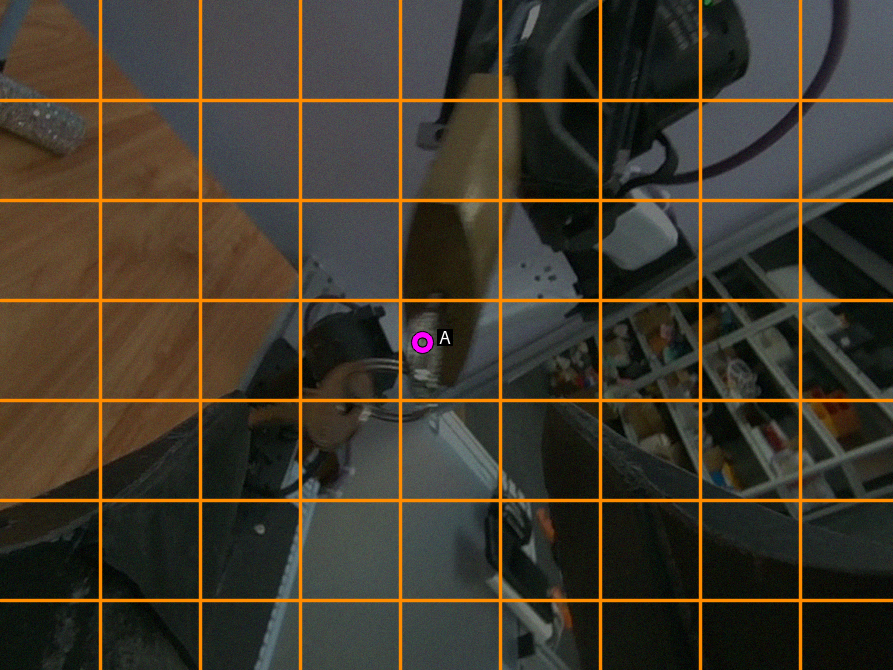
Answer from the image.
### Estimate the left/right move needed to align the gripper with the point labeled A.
right by 0.6 centimeters

